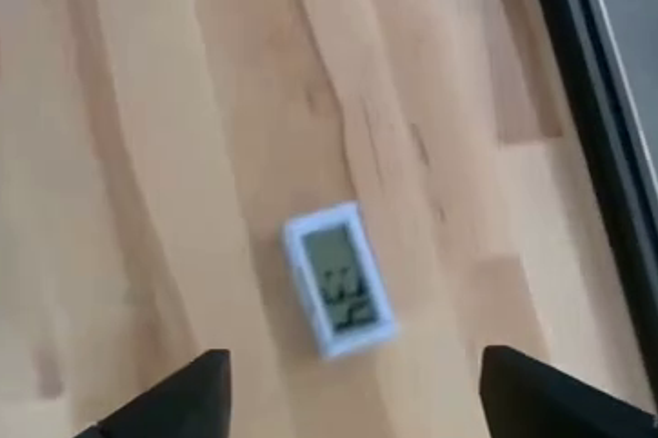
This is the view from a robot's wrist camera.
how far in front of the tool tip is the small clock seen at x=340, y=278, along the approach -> About 148 millimeters.
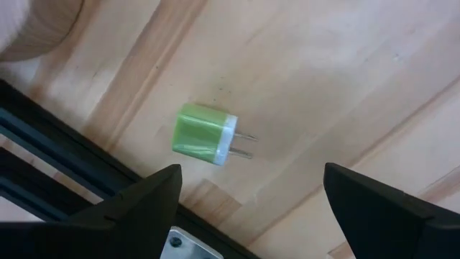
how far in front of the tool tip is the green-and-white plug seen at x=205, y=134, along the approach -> About 29 millimeters.
